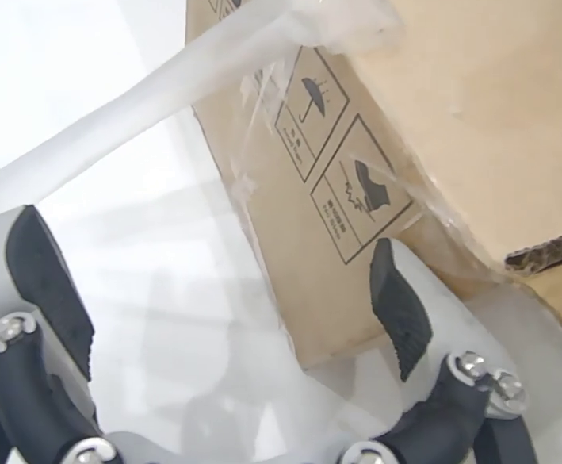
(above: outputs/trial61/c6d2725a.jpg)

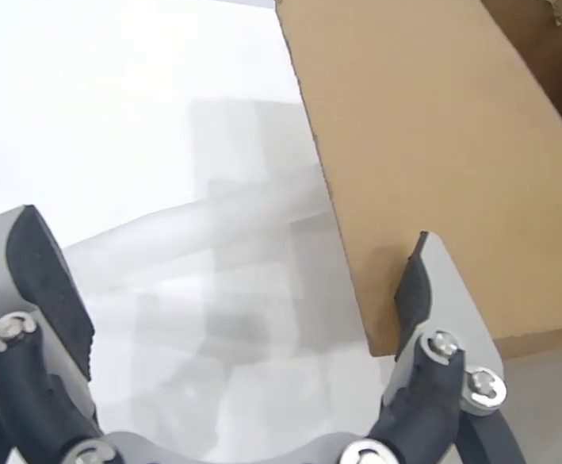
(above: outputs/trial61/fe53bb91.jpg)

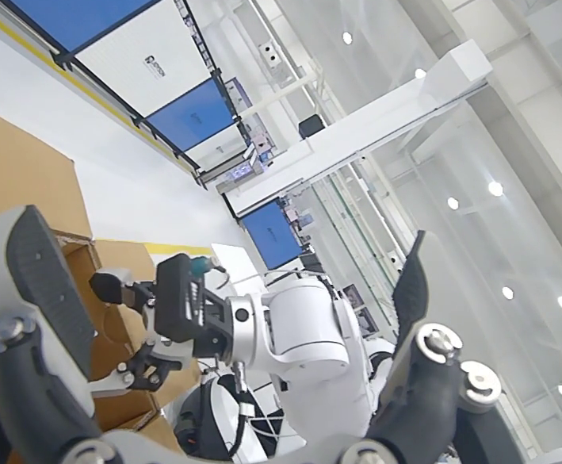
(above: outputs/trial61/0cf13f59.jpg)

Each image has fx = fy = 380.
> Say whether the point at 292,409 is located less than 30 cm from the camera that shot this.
no
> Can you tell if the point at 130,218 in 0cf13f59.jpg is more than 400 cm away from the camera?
no
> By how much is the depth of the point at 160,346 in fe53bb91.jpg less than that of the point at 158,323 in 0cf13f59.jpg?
6.6 cm
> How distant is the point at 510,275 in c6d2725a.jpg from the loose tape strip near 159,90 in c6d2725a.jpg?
approximately 11.6 cm
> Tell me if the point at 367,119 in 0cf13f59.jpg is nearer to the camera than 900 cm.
yes
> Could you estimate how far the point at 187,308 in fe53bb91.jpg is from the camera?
approximately 24.5 cm
